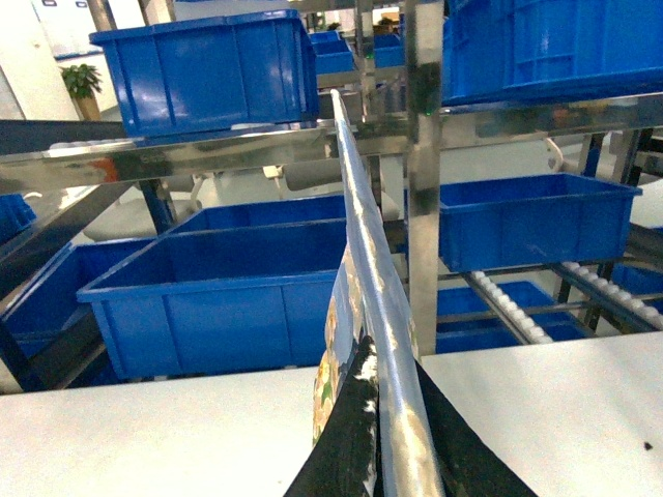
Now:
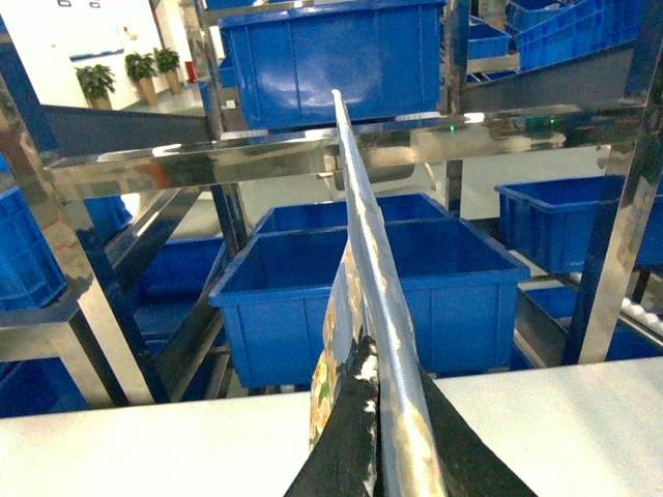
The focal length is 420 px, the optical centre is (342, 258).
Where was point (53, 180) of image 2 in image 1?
out of view
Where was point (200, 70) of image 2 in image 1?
hidden
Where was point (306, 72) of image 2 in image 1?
[174, 84]
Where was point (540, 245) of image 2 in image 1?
[443, 245]
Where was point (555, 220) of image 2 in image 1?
[452, 220]
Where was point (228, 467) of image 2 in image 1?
[64, 450]
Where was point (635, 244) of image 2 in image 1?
[433, 247]
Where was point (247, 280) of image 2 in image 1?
[135, 277]
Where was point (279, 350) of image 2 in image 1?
[146, 344]
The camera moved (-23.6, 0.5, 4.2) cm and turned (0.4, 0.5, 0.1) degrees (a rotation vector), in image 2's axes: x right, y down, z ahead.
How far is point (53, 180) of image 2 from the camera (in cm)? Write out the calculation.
In image 1: out of view, so can't triangulate
Depth ≈ 44.7 cm
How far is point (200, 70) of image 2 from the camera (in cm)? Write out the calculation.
In image 1: hidden, so can't triangulate
Depth ≈ 102.3 cm
